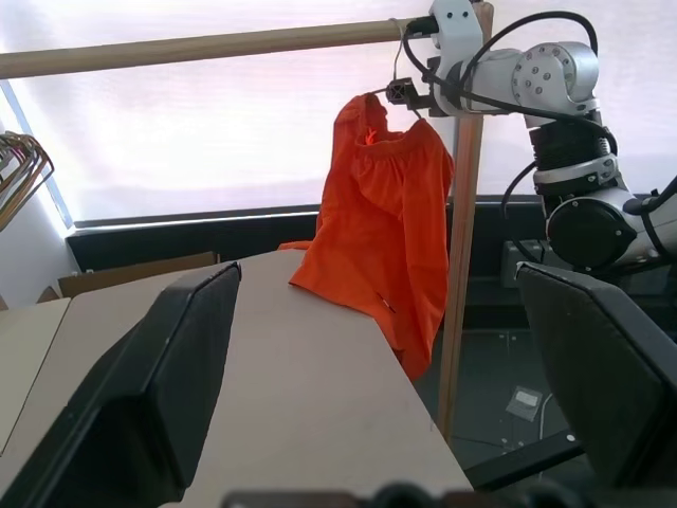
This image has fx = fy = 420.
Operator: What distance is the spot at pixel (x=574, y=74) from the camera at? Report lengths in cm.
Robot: 33.2 cm, roughly.
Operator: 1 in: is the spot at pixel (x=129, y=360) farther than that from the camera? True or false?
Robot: True.
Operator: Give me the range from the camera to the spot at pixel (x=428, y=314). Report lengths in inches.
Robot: Approximately 21.6 in.
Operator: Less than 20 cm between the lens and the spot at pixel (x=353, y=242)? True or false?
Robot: False.
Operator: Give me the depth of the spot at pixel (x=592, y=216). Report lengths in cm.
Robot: Around 34.7 cm.
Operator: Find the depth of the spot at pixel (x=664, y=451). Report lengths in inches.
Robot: About 2.5 in from the camera.
